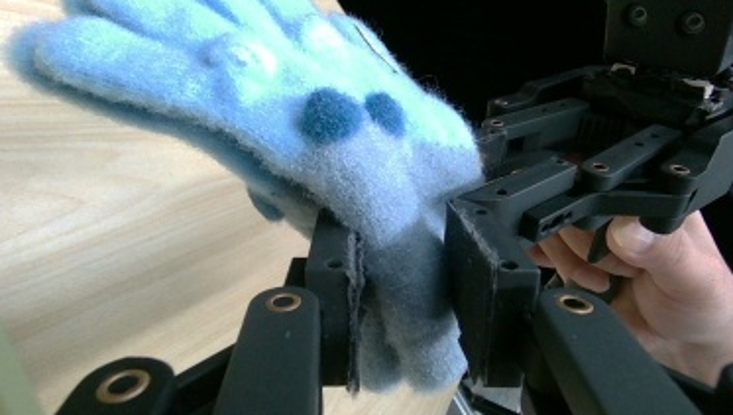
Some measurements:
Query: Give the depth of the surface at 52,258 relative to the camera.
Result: 17.6 centimetres or so.
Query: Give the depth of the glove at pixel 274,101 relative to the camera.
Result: 8.4 centimetres or so.
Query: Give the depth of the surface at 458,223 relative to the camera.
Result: 8.8 centimetres or so.
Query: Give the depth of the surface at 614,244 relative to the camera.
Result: 15.3 centimetres or so.
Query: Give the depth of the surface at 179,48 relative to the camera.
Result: 8.1 centimetres or so.
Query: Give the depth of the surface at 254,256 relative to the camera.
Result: 25.8 centimetres or so.
